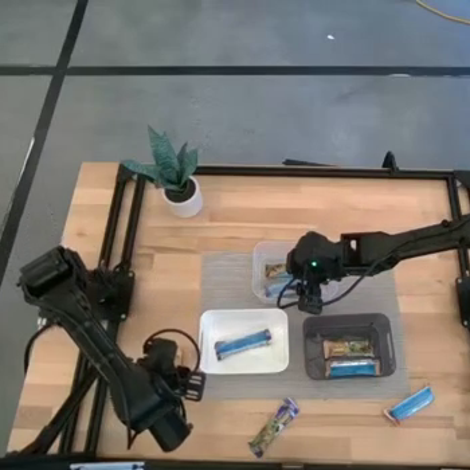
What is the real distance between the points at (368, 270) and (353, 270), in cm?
2.7
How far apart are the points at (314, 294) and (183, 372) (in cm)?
31.0
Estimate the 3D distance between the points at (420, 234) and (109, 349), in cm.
54.3
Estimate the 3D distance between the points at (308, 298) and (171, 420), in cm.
35.0
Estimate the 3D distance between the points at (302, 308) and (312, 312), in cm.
2.6
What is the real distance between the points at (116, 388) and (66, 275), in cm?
19.3
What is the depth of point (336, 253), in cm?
81.3
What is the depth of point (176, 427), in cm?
73.0
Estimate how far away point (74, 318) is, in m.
0.63
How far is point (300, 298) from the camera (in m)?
0.90
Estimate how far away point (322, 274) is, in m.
0.89
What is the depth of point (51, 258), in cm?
66.5
